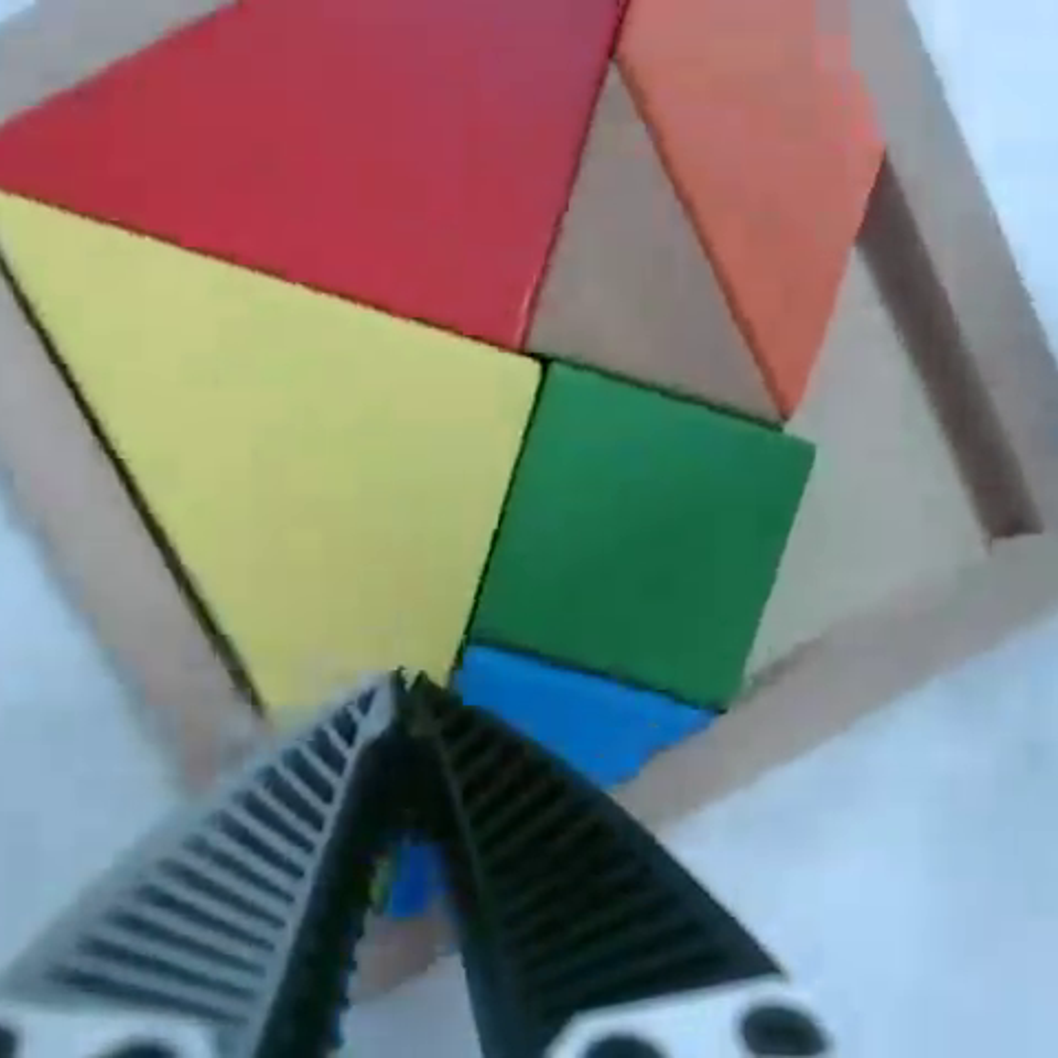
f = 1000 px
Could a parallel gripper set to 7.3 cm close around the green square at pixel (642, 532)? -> yep
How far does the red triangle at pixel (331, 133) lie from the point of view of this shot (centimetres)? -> 11 cm
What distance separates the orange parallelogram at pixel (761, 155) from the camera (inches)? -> 4 in
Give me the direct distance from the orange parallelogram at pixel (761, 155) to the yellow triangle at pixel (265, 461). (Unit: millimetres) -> 66 mm
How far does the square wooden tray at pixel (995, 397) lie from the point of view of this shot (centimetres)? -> 12 cm
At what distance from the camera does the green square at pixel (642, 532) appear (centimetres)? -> 12 cm
